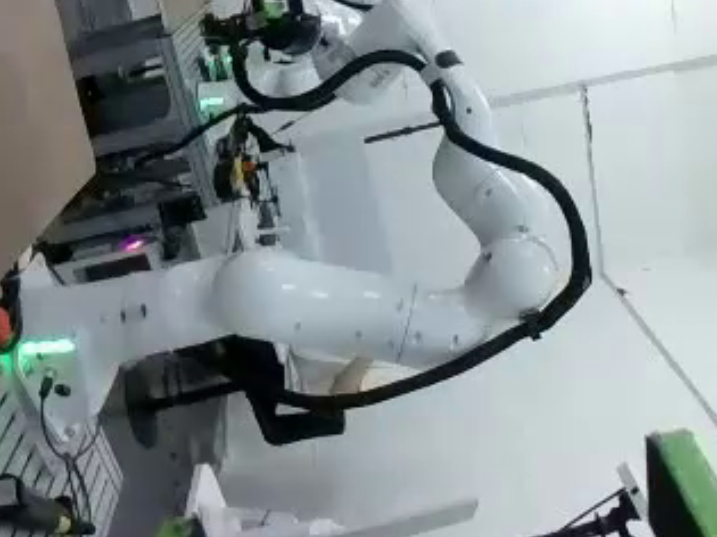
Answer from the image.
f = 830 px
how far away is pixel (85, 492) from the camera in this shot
That's 43.4in.
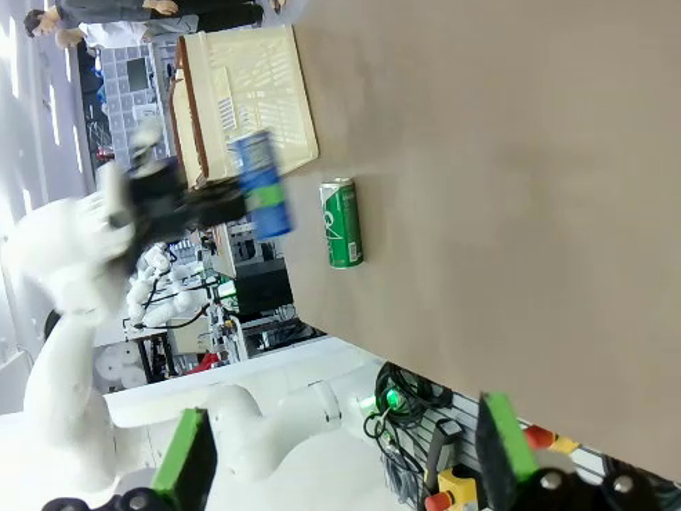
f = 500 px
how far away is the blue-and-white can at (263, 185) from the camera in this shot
That's 22.8in.
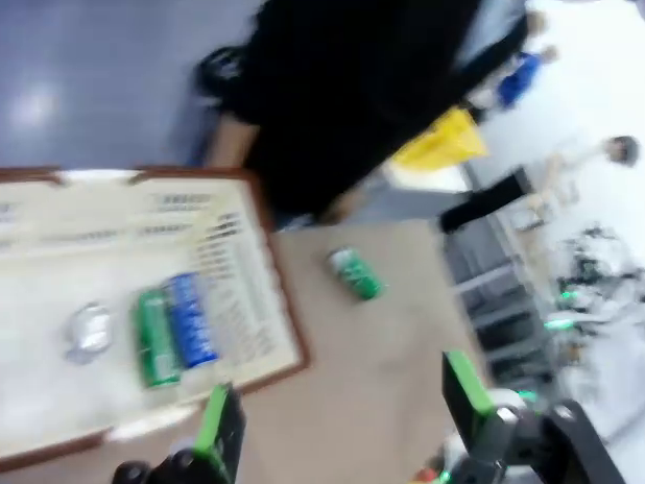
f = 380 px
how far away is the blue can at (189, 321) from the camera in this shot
That's 19.2in.
